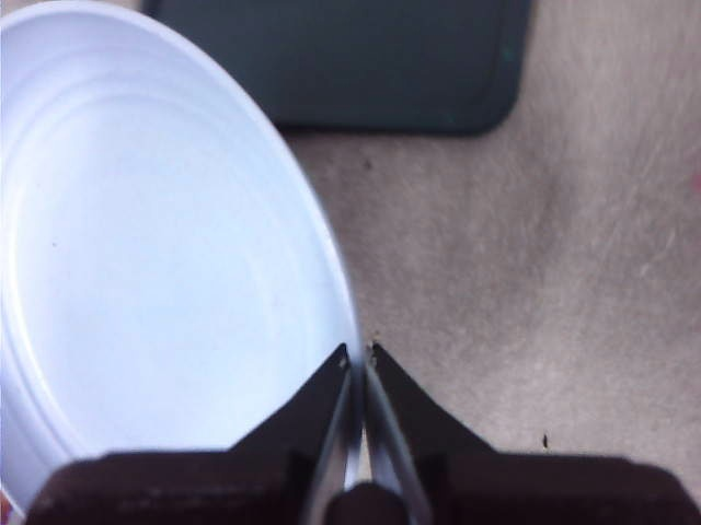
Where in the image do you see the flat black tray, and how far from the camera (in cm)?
column 341, row 60, 28.6 centimetres

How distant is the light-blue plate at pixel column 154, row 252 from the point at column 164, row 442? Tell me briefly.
About 7.4 centimetres.

